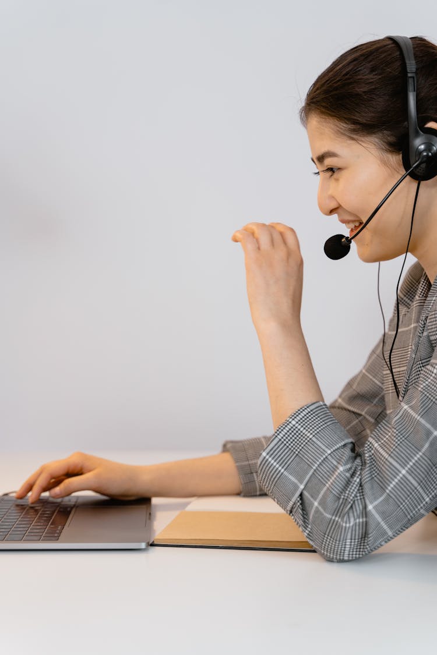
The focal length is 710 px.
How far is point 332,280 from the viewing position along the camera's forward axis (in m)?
1.78

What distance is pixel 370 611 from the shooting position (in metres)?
0.67

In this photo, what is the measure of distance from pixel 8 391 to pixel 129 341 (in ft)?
1.11

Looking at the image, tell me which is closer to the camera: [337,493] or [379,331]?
[337,493]

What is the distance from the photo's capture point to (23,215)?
1.77m

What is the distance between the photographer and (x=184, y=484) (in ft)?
3.77

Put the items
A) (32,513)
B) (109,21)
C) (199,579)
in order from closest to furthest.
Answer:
1. (199,579)
2. (32,513)
3. (109,21)

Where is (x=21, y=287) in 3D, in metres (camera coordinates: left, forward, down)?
(0.50, 1.78, -0.10)

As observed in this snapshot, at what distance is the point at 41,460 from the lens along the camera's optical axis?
58.3 inches

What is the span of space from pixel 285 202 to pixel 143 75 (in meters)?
0.47

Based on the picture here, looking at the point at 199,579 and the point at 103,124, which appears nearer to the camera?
the point at 199,579

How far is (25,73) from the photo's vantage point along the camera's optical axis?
175 cm

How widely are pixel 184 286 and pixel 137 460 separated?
0.52 m

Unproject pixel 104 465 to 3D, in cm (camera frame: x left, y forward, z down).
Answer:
(18, 109, 21)

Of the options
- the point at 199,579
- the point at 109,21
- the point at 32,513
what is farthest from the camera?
the point at 109,21

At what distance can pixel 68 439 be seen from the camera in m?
1.83

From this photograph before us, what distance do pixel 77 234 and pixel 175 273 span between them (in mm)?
263

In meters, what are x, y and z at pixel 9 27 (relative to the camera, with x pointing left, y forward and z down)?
(0.51, 1.73, -0.73)

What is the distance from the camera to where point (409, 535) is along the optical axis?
37.2 inches

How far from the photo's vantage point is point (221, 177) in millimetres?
1775

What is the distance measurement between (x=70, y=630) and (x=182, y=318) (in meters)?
1.22

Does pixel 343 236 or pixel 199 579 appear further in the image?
pixel 343 236

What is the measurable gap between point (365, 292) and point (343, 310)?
0.07 meters
